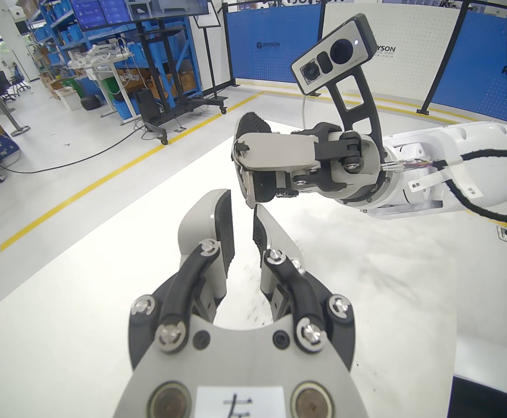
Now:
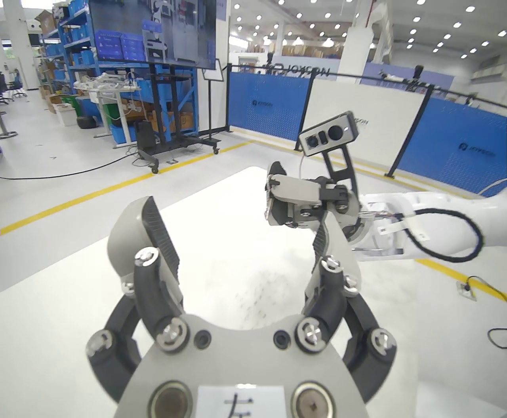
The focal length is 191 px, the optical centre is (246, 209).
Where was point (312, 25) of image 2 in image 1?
out of view
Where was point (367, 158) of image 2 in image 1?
[394, 93]
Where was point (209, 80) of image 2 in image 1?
[204, 27]
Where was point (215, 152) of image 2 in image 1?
[223, 112]
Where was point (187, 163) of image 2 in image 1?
[195, 128]
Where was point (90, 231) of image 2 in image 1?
[115, 210]
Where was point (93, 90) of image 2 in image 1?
[87, 66]
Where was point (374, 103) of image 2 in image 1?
[401, 25]
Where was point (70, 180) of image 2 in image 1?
[88, 163]
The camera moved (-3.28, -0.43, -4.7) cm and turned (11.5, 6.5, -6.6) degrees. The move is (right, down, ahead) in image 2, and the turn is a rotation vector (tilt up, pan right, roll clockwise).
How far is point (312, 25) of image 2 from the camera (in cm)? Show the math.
Same point in image 1: out of view, so can't triangulate
Depth by eye ~ 529.1 cm
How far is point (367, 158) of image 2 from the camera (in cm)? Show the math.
Same point in image 1: (394, 93)
Lens distortion: too large to triangulate
Depth by eye ~ 284.2 cm
